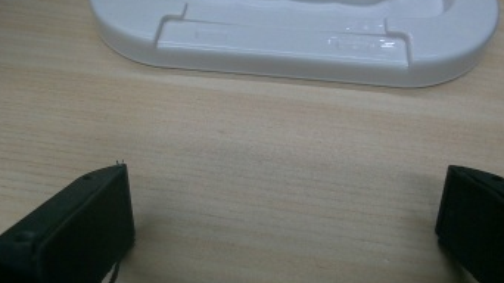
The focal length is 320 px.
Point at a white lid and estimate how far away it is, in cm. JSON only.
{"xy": [296, 30], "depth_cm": 12.4}
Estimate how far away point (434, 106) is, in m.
0.119
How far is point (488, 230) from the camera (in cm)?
6.9
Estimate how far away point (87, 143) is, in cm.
11.3
